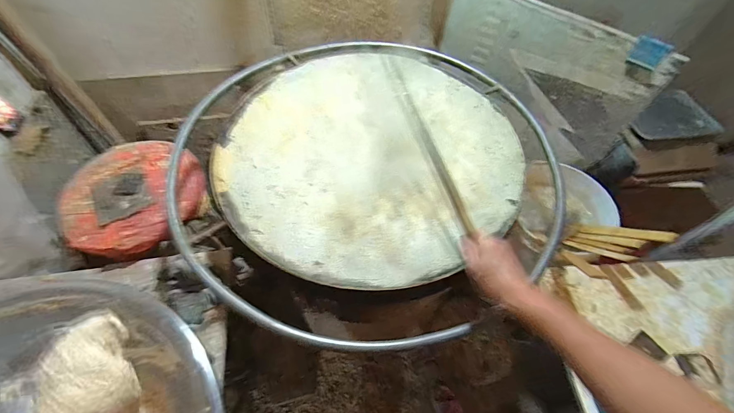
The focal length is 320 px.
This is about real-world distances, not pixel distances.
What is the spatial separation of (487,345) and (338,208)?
2.538ft

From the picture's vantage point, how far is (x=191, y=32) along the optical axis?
3.104ft

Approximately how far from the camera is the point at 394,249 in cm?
55.0

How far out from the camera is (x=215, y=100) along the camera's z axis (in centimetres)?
78.2

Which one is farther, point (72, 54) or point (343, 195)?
point (72, 54)

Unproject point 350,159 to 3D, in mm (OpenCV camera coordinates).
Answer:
(-33, -95, 639)

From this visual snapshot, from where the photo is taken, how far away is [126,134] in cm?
108.2

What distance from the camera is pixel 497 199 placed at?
23.68 inches

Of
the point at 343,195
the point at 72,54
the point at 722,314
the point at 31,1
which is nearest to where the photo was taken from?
the point at 343,195

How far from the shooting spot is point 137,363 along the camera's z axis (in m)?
0.62

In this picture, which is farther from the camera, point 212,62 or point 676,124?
point 676,124

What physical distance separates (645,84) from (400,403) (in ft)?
4.01

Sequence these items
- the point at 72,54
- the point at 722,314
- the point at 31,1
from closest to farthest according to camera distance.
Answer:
the point at 722,314 < the point at 31,1 < the point at 72,54

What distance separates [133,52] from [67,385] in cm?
100.5

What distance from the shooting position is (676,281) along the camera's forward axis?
709mm

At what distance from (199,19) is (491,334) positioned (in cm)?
131.7

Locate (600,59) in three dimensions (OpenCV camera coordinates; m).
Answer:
(0.603, -0.380, 0.816)

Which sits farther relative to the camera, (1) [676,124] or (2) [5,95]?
(1) [676,124]

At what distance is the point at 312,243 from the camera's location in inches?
21.51

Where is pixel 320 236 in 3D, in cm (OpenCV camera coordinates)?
(-8.2, 5.2, 55.1)

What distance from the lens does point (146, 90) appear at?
1.04 m

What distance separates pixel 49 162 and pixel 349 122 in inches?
35.03

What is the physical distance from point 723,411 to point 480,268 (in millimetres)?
244
